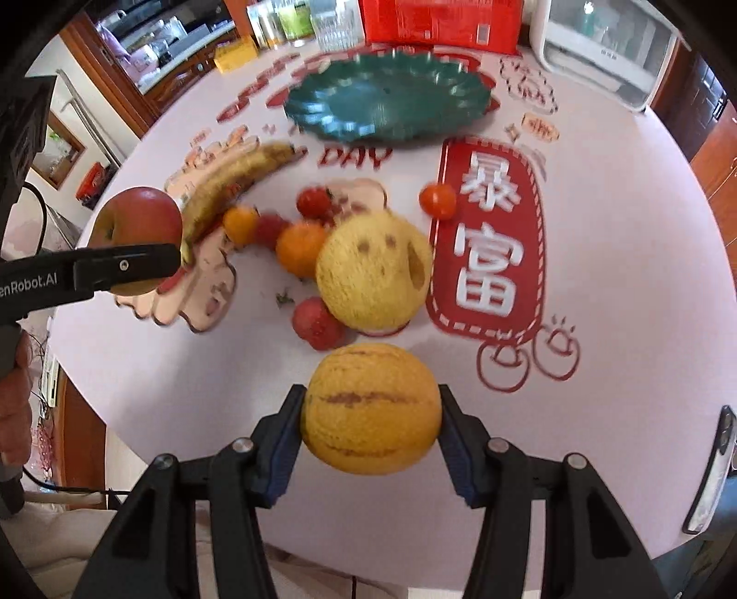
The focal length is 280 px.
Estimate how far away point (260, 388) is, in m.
0.187
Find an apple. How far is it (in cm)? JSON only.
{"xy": [142, 215], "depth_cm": 10.4}
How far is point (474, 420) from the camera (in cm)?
8.9
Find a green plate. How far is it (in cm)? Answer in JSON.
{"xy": [395, 96], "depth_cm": 25.5}
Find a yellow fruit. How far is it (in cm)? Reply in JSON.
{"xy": [372, 413], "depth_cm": 8.4}
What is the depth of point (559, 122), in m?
0.232
